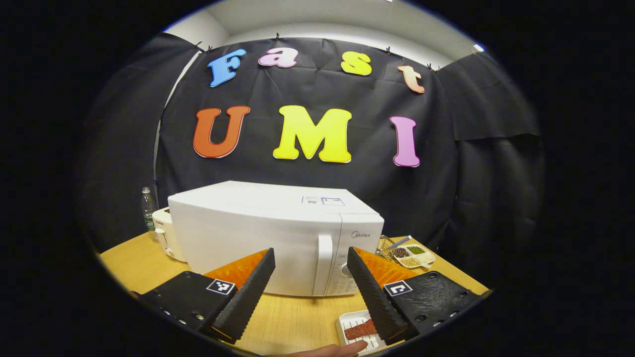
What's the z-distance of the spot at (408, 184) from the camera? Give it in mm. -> 662mm
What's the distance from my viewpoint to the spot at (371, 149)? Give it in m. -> 0.664m
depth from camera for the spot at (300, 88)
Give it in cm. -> 65.2cm
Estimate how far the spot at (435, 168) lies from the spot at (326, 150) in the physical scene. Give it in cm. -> 59.5cm
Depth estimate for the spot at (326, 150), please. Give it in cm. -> 66.8cm
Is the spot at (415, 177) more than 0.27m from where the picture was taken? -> Yes
